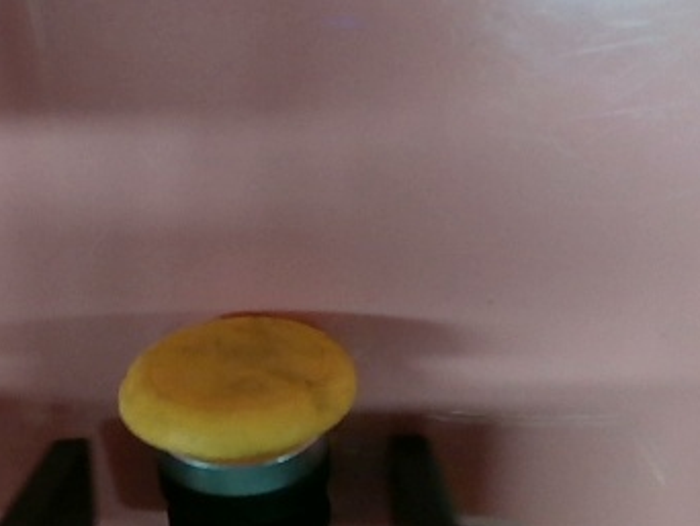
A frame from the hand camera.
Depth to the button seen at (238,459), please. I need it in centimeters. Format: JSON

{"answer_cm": 12.5}

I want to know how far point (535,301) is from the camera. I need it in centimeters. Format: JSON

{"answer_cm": 14.5}

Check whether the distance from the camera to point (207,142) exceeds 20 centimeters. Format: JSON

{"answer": false}

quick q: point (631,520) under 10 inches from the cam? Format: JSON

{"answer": true}

